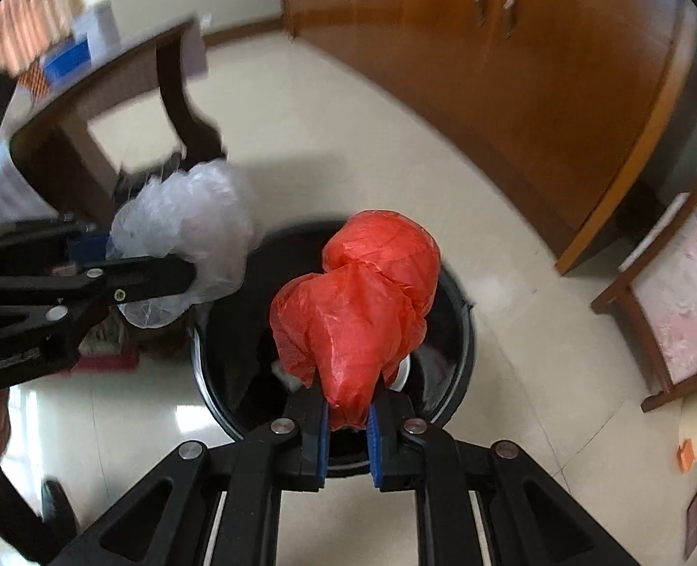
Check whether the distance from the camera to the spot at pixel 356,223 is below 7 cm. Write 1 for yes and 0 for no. 0
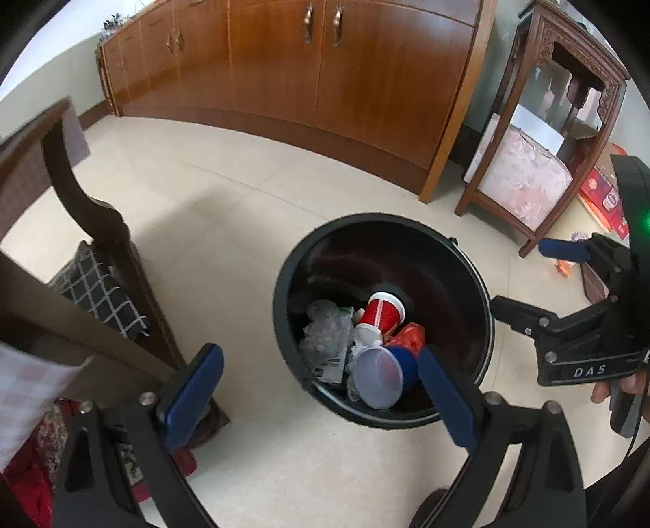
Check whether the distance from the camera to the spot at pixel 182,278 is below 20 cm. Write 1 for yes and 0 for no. 0
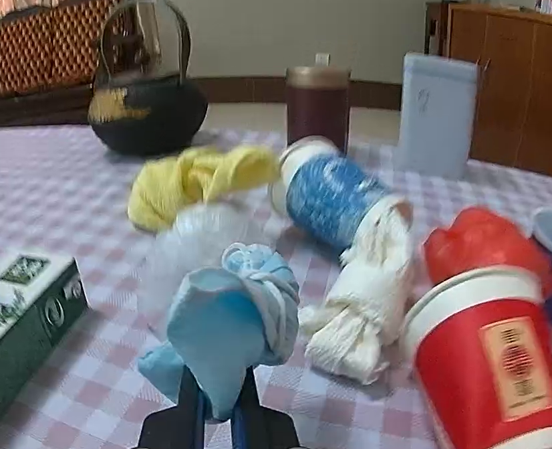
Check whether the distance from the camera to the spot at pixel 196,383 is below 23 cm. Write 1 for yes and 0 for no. 1
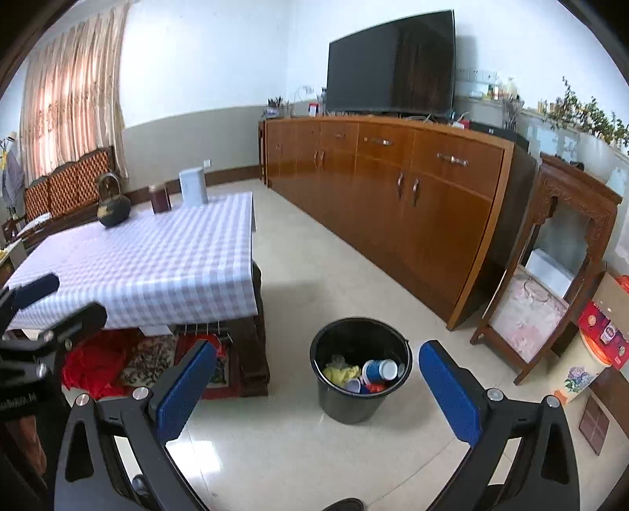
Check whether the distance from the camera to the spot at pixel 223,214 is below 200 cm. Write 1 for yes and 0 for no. 1
